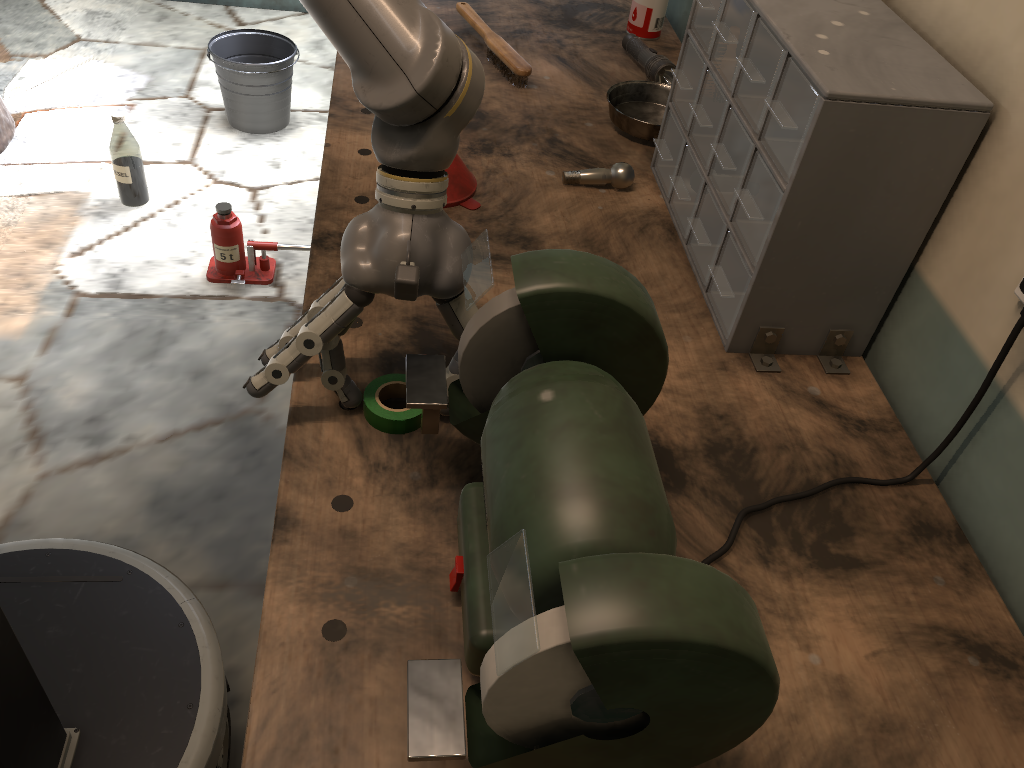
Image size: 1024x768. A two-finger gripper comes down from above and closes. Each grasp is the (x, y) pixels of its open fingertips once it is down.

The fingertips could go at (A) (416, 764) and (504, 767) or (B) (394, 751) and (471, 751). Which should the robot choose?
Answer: B

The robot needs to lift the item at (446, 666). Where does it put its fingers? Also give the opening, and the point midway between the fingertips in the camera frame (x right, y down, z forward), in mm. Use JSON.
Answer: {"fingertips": [[386, 731], [478, 728]], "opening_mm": 56, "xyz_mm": [-48, 211, 523]}

